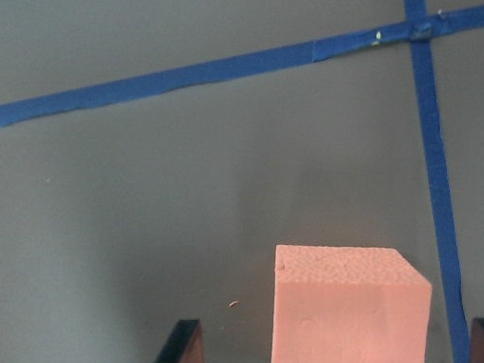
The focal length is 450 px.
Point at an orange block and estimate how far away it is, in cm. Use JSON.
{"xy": [349, 337], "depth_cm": 16.5}
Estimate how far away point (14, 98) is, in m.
0.201
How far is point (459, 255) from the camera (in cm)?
22.4
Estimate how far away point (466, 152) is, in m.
0.215
